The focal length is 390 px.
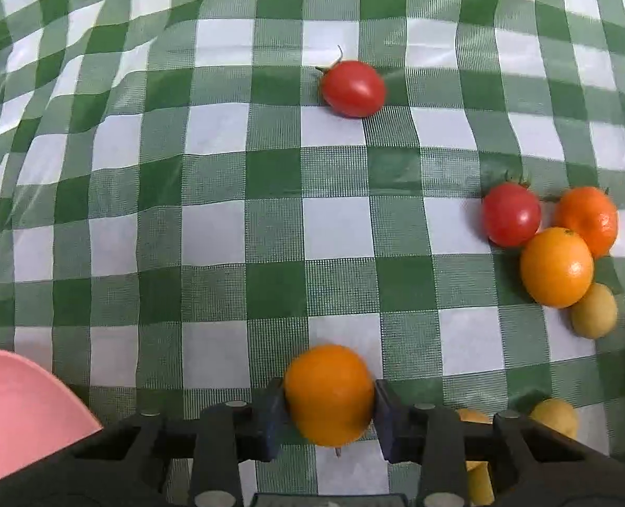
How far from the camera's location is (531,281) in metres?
0.163

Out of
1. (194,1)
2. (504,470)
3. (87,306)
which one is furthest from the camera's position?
(194,1)

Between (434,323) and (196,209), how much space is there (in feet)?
0.421

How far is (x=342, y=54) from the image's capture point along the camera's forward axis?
0.672ft

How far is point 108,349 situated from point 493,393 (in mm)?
192

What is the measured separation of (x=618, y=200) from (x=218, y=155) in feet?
0.784

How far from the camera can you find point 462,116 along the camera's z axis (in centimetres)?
20.1

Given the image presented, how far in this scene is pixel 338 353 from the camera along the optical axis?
0.449 feet

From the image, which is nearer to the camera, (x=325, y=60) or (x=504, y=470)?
(x=504, y=470)

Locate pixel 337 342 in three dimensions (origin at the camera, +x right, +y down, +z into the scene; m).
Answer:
(0.011, 0.040, 0.171)

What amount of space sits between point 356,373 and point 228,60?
0.592ft

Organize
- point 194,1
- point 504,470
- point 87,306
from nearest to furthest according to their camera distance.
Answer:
point 504,470, point 87,306, point 194,1

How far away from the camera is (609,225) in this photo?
0.515 feet

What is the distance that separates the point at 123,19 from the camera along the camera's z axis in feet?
0.684

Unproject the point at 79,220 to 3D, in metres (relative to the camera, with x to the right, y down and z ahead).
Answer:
(-0.130, -0.021, 0.189)

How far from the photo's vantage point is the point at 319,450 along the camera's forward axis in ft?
0.514

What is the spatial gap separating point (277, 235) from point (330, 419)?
0.093 metres

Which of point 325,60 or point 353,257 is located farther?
point 325,60

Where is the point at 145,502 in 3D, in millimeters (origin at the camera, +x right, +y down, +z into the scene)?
(-29, 41, 52)

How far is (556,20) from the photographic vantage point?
19.0cm

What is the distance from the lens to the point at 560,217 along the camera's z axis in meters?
0.175

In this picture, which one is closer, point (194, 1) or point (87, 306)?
point (87, 306)

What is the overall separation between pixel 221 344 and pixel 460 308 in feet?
0.374
